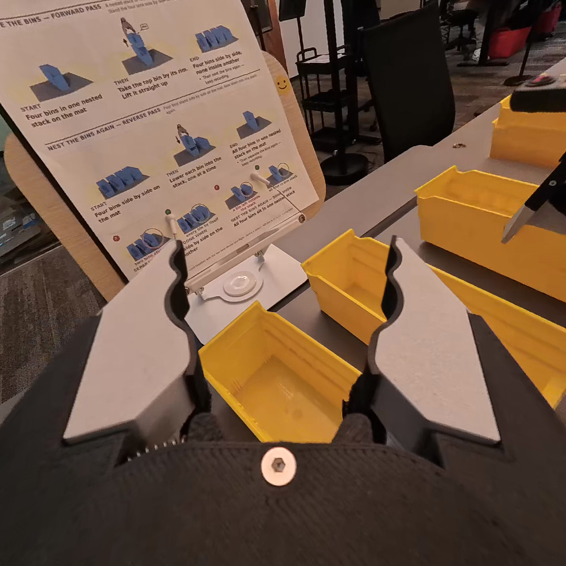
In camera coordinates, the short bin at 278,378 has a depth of 0.412 meters.
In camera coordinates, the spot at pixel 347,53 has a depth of 2.012 meters.
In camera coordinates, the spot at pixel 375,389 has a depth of 0.072 meters.
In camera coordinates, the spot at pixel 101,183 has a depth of 0.309 meters.
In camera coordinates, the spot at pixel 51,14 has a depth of 0.259 meters.
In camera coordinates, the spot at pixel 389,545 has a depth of 0.044 meters.
